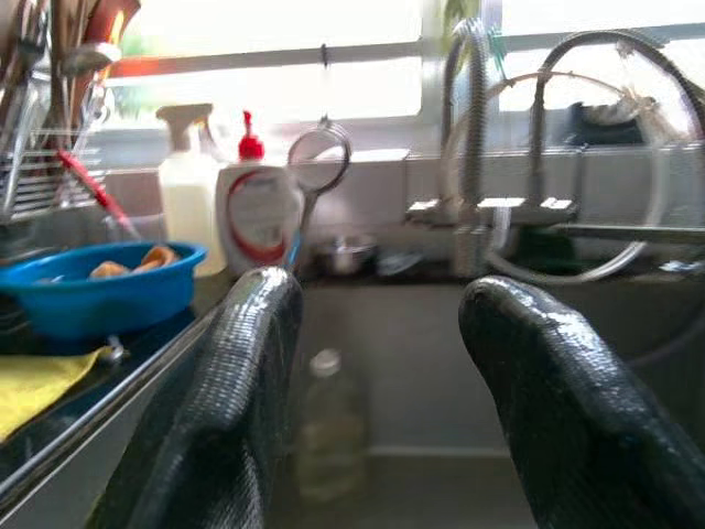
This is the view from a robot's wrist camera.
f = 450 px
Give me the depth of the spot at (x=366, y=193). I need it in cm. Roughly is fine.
53 cm
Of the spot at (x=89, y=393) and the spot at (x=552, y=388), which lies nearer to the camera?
The spot at (x=552, y=388)
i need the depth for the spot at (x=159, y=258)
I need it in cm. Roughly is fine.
43 cm
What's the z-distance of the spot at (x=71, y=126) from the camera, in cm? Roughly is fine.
48 cm
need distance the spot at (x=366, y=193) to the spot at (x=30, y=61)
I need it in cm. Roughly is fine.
36 cm
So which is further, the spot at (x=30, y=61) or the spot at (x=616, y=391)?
The spot at (x=30, y=61)
